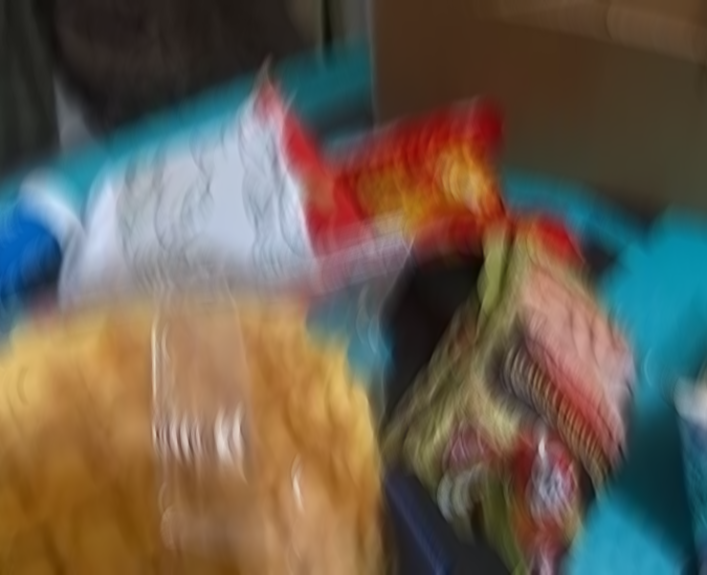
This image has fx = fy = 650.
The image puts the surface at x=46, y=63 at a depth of 66.3 cm.
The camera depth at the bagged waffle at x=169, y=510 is 8.8 cm.
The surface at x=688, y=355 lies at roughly 21.8 cm from the camera.
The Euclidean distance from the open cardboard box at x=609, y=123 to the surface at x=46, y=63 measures 65.1 cm.
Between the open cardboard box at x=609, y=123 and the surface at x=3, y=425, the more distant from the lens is the open cardboard box at x=609, y=123.
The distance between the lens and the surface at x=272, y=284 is 12.1 cm.
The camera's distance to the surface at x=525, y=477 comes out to 14.2 cm.
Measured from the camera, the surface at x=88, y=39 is 68.5 cm away.
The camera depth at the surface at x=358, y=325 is 12.3 cm.
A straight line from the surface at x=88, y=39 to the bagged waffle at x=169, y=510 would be 73.9 cm long.
